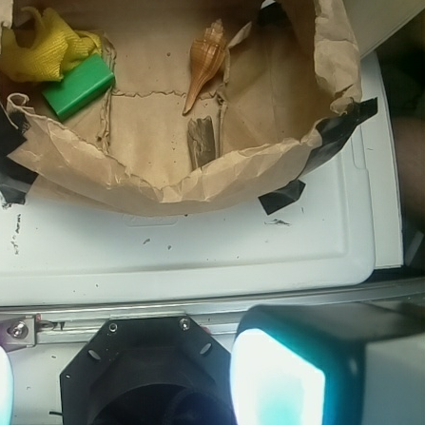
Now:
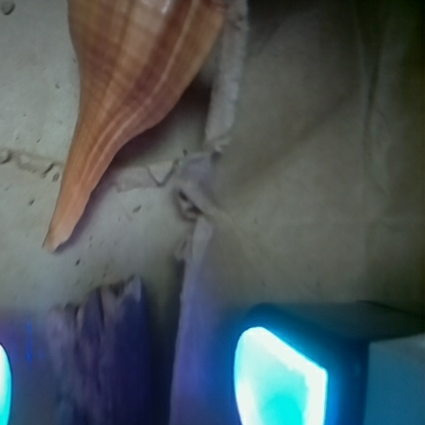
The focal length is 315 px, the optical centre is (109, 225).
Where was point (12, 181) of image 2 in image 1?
[172, 96]
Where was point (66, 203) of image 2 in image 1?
[189, 98]
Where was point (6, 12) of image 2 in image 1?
[168, 55]
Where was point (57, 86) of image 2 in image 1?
[183, 72]
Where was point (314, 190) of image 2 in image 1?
[256, 97]
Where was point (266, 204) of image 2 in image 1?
[242, 101]
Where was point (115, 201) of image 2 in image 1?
[200, 101]
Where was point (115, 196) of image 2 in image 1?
[200, 100]
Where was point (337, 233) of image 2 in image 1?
[264, 108]
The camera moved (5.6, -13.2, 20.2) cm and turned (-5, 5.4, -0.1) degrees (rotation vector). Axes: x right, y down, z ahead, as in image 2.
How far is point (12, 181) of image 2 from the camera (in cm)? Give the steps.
In image 1: (172, 96)
Lens distortion: small
Corrected for the turn = (172, 96) rotated by (5, -5.4, 0.1) degrees = (144, 65)
Parallax in x = 144 - 12 = 132 px
Pixels from centre = 144 - 109 = 35 px
Depth = (focal length * move right - pixels from centre * move ahead) / parallax = (315 * 5.6 - 35 * 20.2) / 132 = (1764 - 707) / 132 = 1057 / 132 = 8.0 cm
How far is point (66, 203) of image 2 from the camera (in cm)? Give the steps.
In image 1: (189, 98)
Lens distortion: small
Corrected for the turn = (189, 98) rotated by (5, -5.4, 0.1) degrees = (161, 68)
Parallax in y = 68 - 203 = -135 px
Pixels from centre = 68 - 225 = -157 px
Depth = (focal length * move down - pixels from centre * move ahead) / parallax = (315 * (-13.2) - (-157) * 20.2) / (-135) = (-4158 - (-3171.4)) / (-135) = -986.6 / (-135) = 7.3 cm
